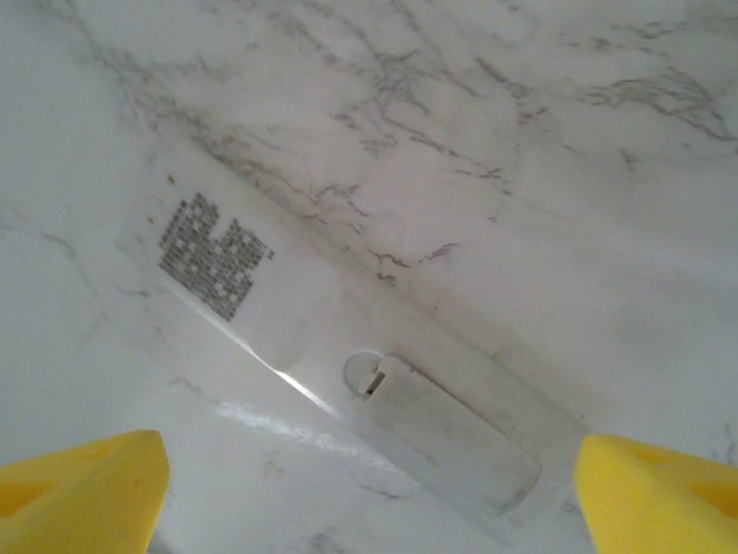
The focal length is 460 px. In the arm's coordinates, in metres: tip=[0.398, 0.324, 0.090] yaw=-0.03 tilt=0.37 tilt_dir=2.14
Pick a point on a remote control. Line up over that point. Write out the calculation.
Remote control: pixel (334, 346)
Where the gripper would land: (409, 370)
Gap right in the image ≈ -0.024 m
Gap up in the image ≈ 0.006 m
Image right, in the arm's axes = (cos(yaw), sin(yaw)) = (cos(-0.03), sin(-0.03)) = (1.000, -0.030)
Image up, in the arm's axes = (-sin(yaw), cos(yaw)) = (0.030, 1.000)
Move = gap right × image right + gap up × image up = -0.024 × (1.000, -0.030) + 0.006 × (0.030, 1.000) = (-0.024, 0.007) m
New position = tip + move = (0.398, 0.324) + (-0.024, 0.007) = (0.374, 0.331) m
Length of the move = √((-0.024)² + 0.007²) = 0.025 m
Lined up to begin with (within 0.02 m)? 0.025 ≥ 0.02, so no
